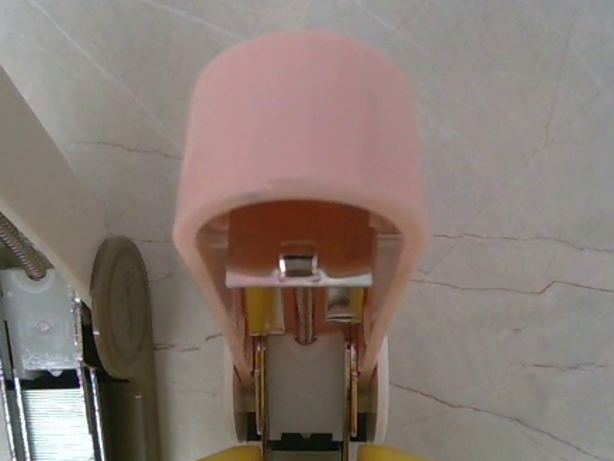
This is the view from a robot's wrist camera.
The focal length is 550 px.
depth from camera for point x=564, y=94
Give it in millimetres. Just the number.
112
Who is nearer to the camera, point x=249, y=360 or point x=468, y=104?
point x=249, y=360
How much is the distance from point x=514, y=305 to point x=499, y=323, in millimetres? Just the number.
5
How far away from the viewer does point x=499, y=323 sit, in millimetres? Just the number.
112
